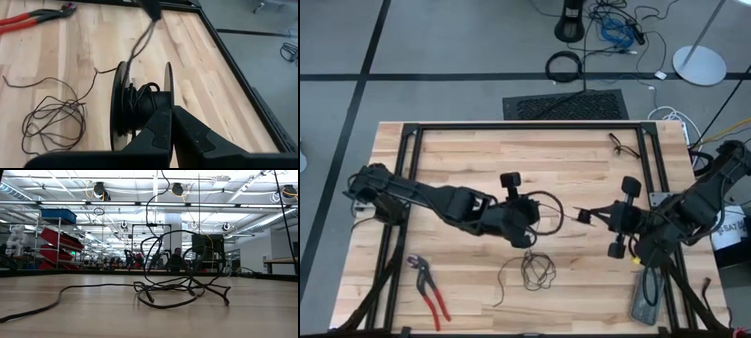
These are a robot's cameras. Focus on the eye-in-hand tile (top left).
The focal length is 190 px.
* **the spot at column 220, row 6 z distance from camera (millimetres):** 2550
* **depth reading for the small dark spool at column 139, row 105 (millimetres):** 128
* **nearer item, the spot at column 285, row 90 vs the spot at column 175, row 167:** spot at column 175, row 167
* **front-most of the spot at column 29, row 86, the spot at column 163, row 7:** spot at column 29, row 86
